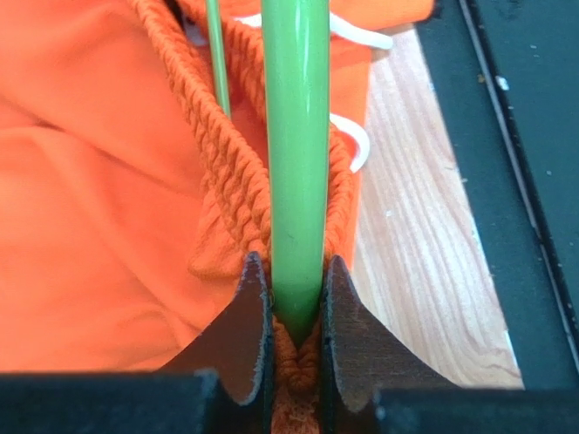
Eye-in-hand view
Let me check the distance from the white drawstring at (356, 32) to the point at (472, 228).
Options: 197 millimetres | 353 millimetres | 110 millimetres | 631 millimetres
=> 110 millimetres
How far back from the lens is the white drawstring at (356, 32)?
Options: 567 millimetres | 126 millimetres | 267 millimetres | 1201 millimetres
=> 267 millimetres
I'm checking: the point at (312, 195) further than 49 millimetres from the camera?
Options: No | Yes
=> Yes
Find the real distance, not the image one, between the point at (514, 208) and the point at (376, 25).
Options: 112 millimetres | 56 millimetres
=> 112 millimetres
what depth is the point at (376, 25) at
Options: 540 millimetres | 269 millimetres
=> 269 millimetres
